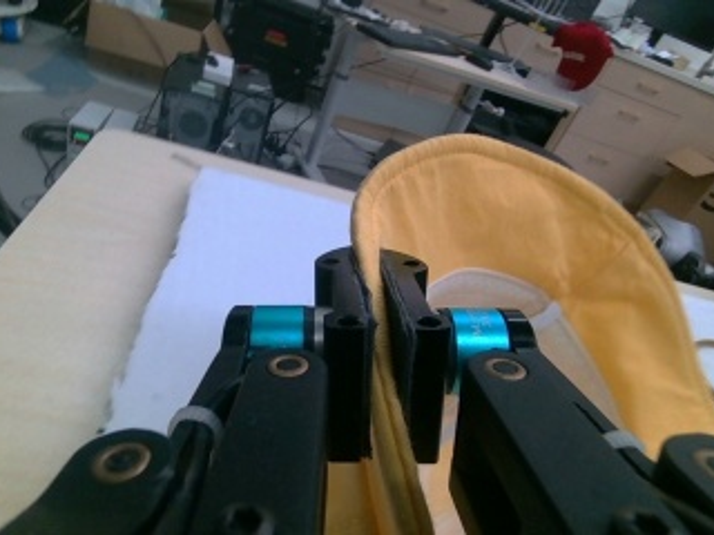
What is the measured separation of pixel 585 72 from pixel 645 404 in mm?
1692

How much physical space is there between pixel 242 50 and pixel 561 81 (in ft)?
5.404

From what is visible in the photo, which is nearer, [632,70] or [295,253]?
[295,253]

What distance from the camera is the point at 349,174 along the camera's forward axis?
7.258 feet

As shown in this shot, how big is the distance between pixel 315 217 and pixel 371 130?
2.340m

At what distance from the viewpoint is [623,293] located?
216mm

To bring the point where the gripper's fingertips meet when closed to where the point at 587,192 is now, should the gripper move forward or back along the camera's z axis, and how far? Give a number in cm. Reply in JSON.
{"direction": "forward", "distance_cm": 9.6}

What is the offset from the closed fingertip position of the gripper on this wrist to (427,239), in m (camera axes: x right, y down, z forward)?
(0.026, -0.018, 0.073)

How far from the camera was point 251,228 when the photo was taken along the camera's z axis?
0.349 metres

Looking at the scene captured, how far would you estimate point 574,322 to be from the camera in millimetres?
220

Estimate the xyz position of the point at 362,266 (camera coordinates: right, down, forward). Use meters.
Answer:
(0.001, 0.000, 0.108)

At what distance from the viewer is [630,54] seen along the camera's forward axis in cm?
263.2

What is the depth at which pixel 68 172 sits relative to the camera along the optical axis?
353 millimetres

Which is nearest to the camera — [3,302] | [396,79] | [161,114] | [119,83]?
[3,302]

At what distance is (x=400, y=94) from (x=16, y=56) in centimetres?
166.0

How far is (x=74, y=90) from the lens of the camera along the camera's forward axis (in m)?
1.910

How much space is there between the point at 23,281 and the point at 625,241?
0.307 metres

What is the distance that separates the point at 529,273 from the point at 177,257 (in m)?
0.201

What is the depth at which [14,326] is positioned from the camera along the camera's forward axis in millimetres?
235

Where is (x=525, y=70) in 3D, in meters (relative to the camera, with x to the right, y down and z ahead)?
(0.581, -0.686, 1.723)

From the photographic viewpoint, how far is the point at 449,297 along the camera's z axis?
0.630ft

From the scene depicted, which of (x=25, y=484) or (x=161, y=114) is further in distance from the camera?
(x=161, y=114)

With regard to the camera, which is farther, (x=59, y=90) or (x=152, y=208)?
(x=59, y=90)

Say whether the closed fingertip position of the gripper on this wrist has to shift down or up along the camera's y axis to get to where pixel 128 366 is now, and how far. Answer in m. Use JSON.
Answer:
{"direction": "down", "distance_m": 0.039}

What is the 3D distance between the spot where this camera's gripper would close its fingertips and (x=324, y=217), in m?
0.296

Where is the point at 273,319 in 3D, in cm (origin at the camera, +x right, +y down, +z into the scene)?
(-1.5, 0.9, 8.6)

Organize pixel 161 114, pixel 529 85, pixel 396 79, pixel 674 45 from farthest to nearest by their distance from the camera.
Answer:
pixel 674 45
pixel 396 79
pixel 529 85
pixel 161 114
